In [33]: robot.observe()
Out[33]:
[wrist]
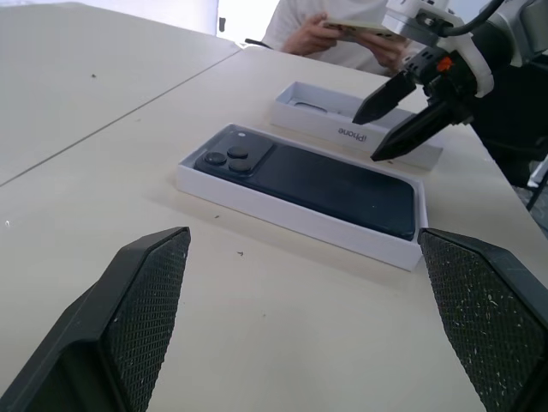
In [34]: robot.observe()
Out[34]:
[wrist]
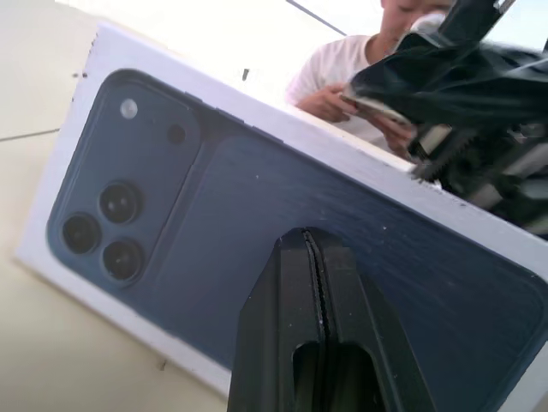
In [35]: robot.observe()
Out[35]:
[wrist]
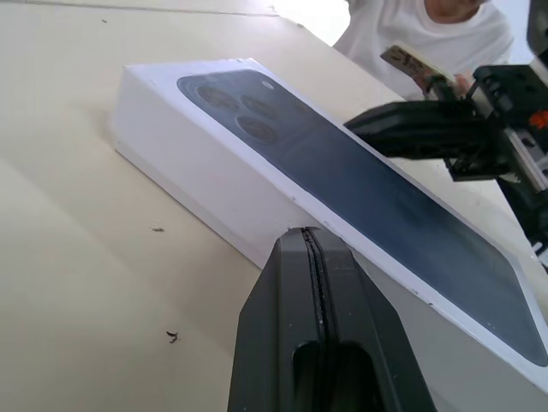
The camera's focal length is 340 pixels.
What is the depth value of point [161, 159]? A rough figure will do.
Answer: approximately 12 cm
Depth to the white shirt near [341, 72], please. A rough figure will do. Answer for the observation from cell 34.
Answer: approximately 87 cm
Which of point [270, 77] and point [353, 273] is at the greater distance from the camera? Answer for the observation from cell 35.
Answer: point [270, 77]
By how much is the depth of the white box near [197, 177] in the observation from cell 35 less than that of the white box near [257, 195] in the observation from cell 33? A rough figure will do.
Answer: 11 cm
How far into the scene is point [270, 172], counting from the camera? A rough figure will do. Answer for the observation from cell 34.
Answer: approximately 11 cm
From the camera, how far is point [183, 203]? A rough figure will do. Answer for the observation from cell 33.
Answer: approximately 24 cm
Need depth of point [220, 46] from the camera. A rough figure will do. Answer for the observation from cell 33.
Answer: approximately 69 cm
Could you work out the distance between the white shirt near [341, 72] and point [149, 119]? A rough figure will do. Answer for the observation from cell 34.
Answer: approximately 85 cm
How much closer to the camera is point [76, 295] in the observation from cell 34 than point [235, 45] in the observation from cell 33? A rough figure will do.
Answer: 62 cm
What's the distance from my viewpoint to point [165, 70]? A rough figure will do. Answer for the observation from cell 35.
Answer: approximately 12 cm
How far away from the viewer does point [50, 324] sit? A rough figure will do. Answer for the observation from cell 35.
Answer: approximately 9 cm
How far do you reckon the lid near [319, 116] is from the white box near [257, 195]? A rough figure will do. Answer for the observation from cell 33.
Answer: approximately 17 cm
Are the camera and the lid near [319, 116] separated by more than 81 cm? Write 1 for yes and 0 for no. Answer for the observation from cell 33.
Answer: 0
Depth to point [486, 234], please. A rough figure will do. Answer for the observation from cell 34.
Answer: approximately 10 cm
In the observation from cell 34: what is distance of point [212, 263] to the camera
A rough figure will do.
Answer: approximately 11 cm
